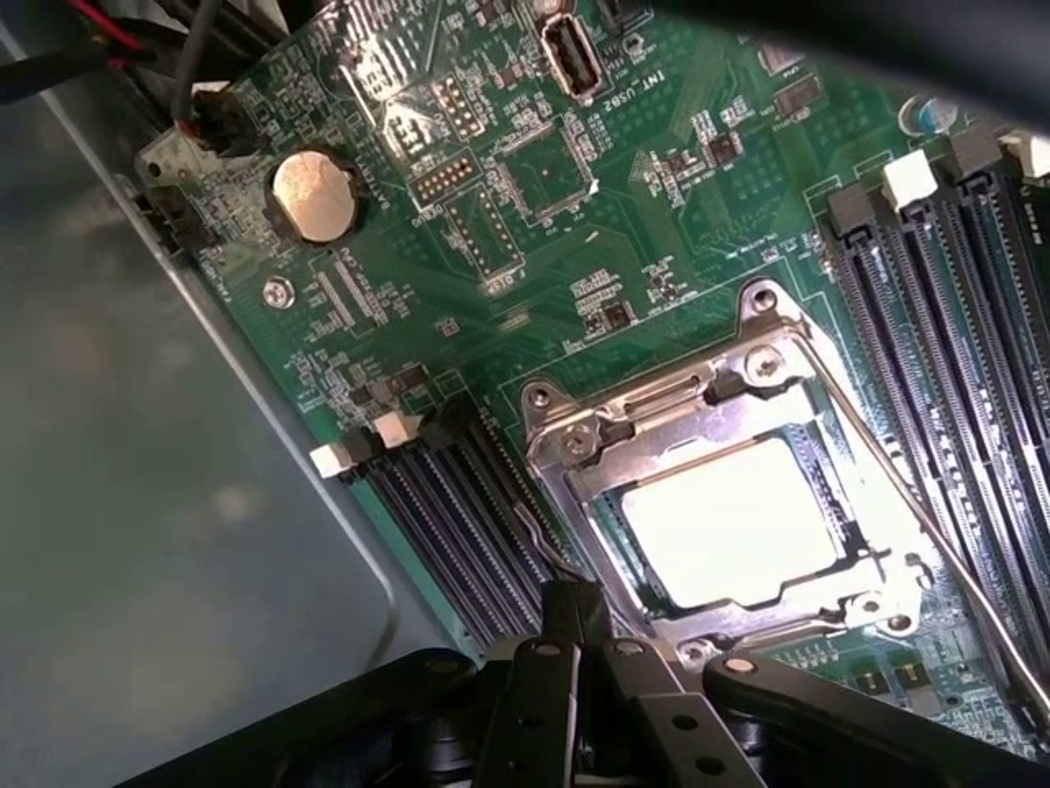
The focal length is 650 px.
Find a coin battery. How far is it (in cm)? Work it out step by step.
Pixel: (312, 197)
Edge pixels: (292, 155), (344, 235)
Span in the image = √((344 − 292)² + (235 − 155)²) = 95 px
Actual span ≈ 2.0 cm
Distance = focal length × actual span / span in the image = 650 × 2.0 / 95 = 13.7 cm
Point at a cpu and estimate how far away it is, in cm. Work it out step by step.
Pixel: (735, 522)
Edge pixels: (654, 568), (811, 490)
Span in the image = √((811 − 654)² + (568 − 490)²) = 175 px
Actual span ≈ 4.3 cm
Distance = focal length × actual span / span in the image = 650 × 4.3 / 175 = 16.0 cm
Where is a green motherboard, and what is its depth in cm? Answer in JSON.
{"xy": [542, 247], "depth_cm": 14.6}
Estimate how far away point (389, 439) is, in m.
0.151
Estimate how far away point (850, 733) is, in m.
0.080
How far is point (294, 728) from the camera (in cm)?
8.1
